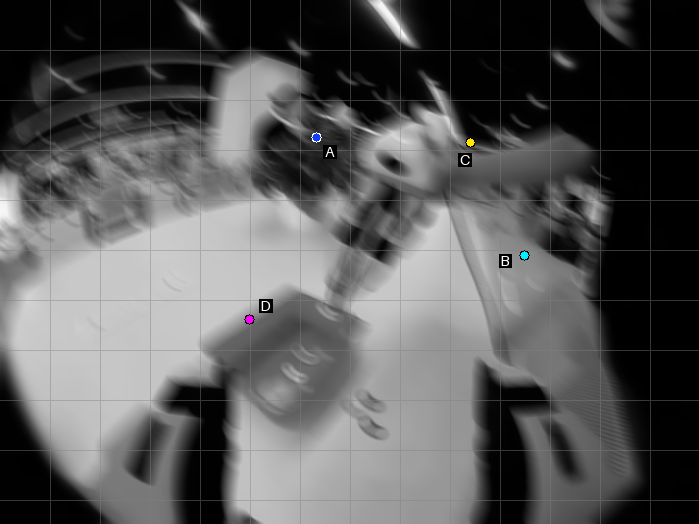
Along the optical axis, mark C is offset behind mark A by 401.4cm.
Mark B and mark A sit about 413.0cm from each other.
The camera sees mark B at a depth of 329.9cm.
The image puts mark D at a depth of 26.3cm.
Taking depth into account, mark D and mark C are 612.5cm apart.
